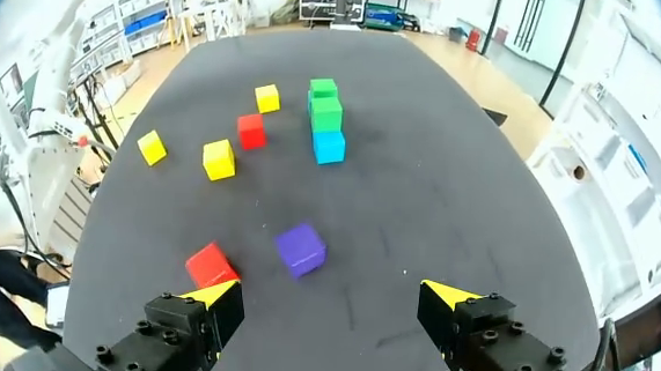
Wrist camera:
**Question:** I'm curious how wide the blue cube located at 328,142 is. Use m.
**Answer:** 0.034 m

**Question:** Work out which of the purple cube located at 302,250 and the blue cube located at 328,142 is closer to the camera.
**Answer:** The purple cube

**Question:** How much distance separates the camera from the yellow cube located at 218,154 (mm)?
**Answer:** 237 mm

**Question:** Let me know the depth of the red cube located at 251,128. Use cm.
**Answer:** 26.7 cm

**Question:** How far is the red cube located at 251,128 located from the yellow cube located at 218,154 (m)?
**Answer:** 0.053 m

